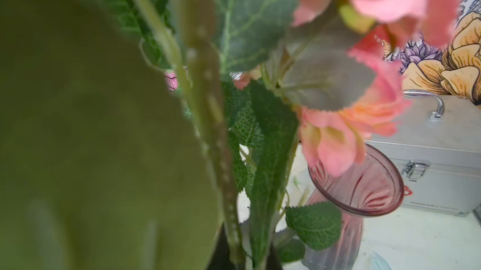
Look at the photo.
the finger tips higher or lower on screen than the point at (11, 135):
Lower.
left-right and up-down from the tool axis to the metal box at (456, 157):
Right 34.2 centimetres, then down 11.0 centimetres.
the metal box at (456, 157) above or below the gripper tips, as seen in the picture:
Above.
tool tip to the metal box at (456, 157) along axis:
18.9 centimetres.
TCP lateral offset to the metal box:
Right 34.2 centimetres.
